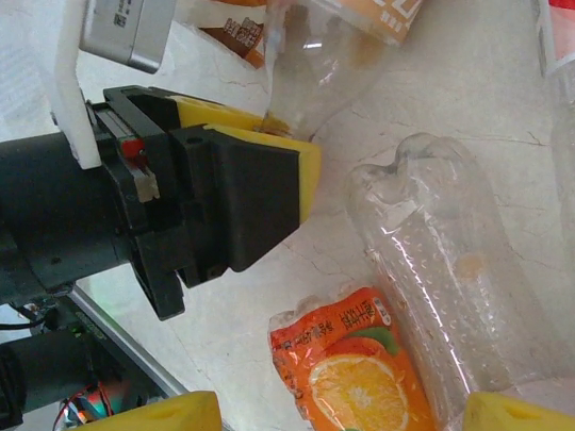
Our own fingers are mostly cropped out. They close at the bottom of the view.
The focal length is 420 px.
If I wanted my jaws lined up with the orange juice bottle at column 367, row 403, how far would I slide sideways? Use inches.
Right: 0.5 inches.
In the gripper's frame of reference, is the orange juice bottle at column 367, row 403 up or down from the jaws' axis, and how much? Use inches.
Down: 2.5 inches.
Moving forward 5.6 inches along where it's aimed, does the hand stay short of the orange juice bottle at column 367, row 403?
Nope.
